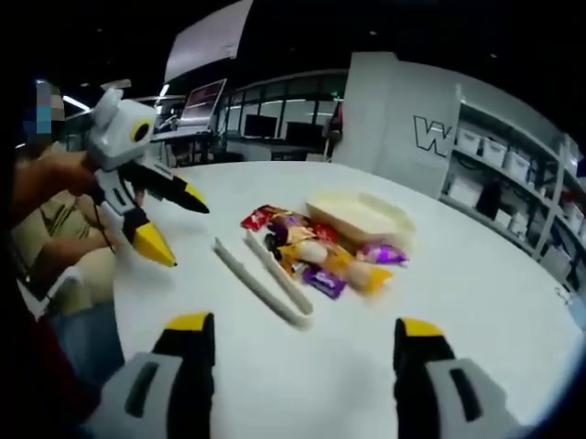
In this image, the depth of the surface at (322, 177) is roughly 0.692 m.
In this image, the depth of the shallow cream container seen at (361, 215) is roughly 0.385 m.
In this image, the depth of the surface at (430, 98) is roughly 1.663 m.
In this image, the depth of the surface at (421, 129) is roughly 1.929 m.
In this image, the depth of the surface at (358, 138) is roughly 2.352 m.
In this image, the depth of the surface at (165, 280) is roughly 0.151 m.
